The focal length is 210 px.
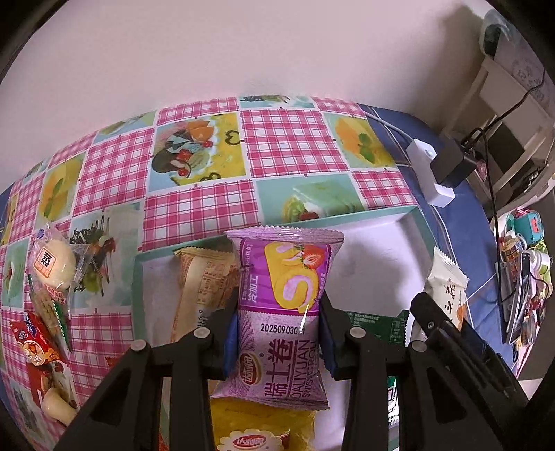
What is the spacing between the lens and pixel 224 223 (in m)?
0.202

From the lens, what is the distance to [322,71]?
0.263 meters

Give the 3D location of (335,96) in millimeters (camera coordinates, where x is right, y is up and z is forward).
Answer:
(106, 256, 311)

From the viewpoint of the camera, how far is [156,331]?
0.486 ft

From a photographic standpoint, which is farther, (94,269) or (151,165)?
(151,165)

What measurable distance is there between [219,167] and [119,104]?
0.225 m

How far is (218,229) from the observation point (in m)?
0.199

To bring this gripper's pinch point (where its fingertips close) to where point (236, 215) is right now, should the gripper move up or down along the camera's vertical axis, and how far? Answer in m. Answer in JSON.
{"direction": "up", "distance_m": 0.057}

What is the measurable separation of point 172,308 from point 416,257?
254 millimetres

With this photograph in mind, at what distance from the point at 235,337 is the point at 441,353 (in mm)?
95

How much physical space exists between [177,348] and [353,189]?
0.236 meters

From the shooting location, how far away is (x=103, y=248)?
0.174 metres

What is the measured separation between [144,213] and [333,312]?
20.5 cm

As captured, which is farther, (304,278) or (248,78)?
(248,78)

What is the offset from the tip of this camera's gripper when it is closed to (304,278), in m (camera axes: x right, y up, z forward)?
(0.013, 0.017, -0.036)

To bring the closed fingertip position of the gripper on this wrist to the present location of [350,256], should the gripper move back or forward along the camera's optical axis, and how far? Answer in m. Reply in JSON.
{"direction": "forward", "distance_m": 0.067}

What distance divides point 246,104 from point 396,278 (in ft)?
0.987

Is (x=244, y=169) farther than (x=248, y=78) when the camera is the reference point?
No

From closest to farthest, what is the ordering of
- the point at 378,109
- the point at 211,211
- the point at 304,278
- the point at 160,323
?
the point at 304,278, the point at 160,323, the point at 211,211, the point at 378,109

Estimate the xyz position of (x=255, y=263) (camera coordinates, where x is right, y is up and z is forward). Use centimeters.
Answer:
(-1.0, -1.1, 9.6)

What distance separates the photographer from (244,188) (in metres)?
0.220

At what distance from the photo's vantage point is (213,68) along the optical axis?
22.6cm

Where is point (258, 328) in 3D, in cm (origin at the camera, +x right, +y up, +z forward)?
(-0.8, -3.9, 8.7)

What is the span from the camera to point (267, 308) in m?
0.089

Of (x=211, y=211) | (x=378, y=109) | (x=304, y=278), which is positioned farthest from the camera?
(x=378, y=109)

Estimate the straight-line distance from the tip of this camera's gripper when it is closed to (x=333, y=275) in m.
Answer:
0.078

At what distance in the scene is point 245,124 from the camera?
253 millimetres
